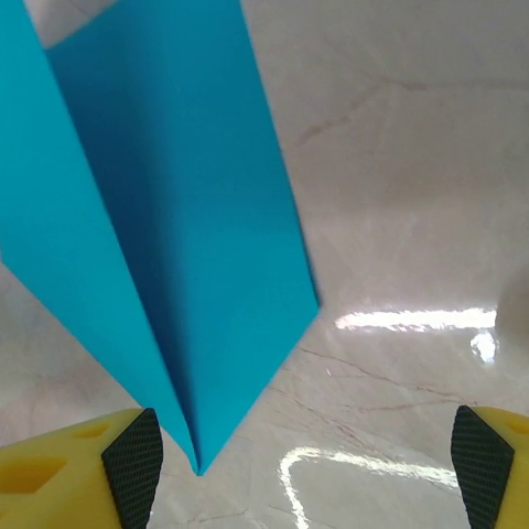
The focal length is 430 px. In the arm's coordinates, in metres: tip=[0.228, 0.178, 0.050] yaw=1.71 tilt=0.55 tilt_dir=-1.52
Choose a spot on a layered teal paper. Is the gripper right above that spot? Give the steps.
Layered teal paper: at (146, 214)
Going straight down, the gripper lands at: (381, 335)
Gap right in the picture ~ -0.095 m
Gap up in the picture ~ 0.023 m
Picture right, in the arm's axes = (cos(yaw), sin(yaw)) = (cos(1.71), sin(1.71)) = (-0.139, 0.990)
Picture up, in the arm's axes = (-sin(yaw), cos(yaw)) = (-0.990, -0.139)
Move = gap right * picture right + gap up * picture up = -0.095 * (-0.139, 0.990) + 0.023 * (-0.990, -0.139) = (-0.010, -0.097) m
Target = tip + move = (0.228, 0.178) + (-0.010, -0.097) = (0.218, 0.081) m
Length of the move = sqrt((-0.010)**2 + (-0.097)**2) = 0.098 m
Lined up (within 0.02 m)? 0.098 >= 0.02, so no
